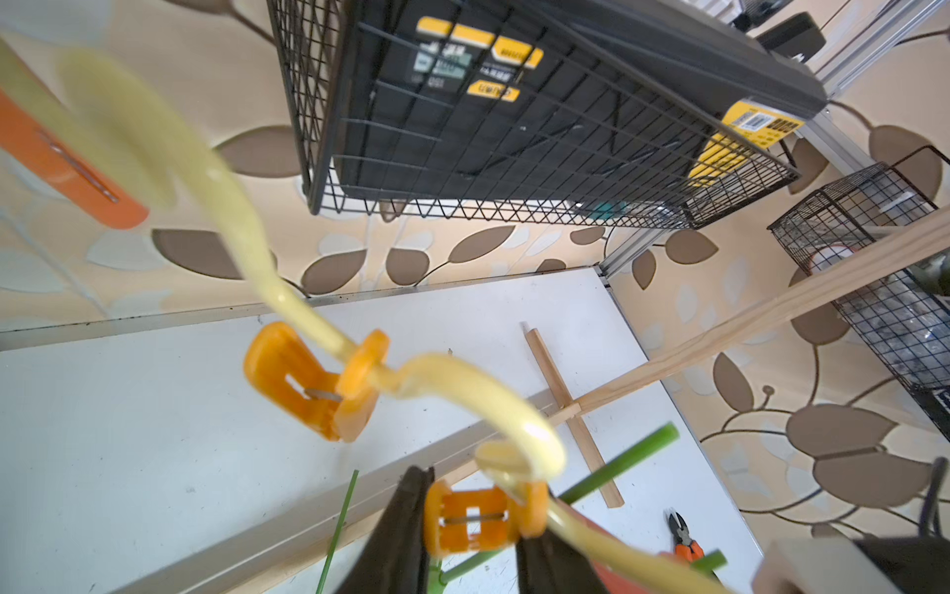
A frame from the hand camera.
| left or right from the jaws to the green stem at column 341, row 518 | Left |
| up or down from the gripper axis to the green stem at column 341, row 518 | Down |
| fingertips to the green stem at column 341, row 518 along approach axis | 14.6 centimetres |
